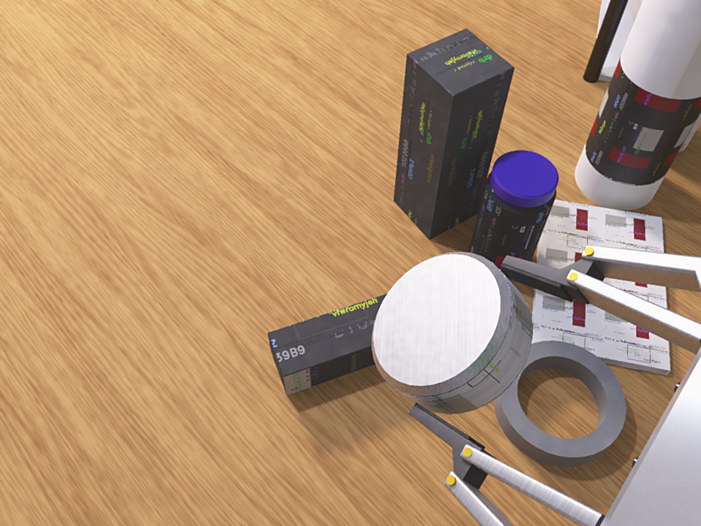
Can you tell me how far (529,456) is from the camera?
1.892 ft

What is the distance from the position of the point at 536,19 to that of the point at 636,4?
0.14 meters

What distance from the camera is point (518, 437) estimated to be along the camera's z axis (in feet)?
1.87

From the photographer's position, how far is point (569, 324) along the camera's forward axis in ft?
2.11

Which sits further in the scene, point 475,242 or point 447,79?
point 475,242

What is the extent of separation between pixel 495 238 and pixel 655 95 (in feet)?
0.62

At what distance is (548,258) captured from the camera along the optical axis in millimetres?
686

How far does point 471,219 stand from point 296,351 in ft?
0.83

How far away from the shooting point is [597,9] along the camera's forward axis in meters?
0.94

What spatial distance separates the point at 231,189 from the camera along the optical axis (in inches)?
29.45

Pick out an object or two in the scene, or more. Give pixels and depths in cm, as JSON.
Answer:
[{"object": "box", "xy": [448, 129], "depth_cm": 58.2}, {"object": "jar", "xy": [514, 207], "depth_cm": 59.3}]

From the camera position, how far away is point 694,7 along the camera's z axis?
1.787 feet

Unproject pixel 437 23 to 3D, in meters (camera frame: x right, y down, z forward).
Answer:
(0.118, -0.324, 0.922)

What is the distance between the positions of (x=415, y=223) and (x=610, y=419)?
27.2 centimetres

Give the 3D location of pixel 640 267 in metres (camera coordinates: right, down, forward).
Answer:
(0.135, 0.002, 0.317)

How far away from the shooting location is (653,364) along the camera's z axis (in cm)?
61.9

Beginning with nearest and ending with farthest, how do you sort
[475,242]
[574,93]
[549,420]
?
[549,420] < [475,242] < [574,93]

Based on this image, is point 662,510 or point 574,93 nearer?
point 662,510
